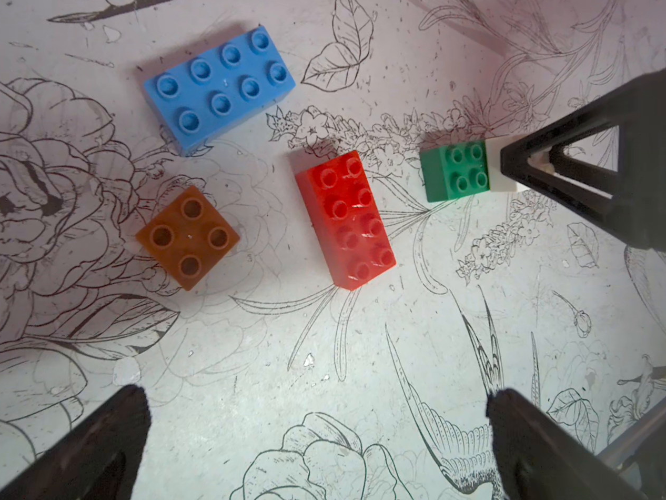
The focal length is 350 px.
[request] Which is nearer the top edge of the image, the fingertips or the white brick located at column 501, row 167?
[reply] The white brick located at column 501, row 167 is closer to the top edge than the fingertips.
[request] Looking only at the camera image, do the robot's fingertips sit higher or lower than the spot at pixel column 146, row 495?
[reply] The robot's fingertips are higher in the camera image.
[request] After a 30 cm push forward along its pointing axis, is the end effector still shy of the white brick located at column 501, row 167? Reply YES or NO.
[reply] NO
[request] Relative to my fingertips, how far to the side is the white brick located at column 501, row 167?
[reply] From here, 11.0 cm to the right.
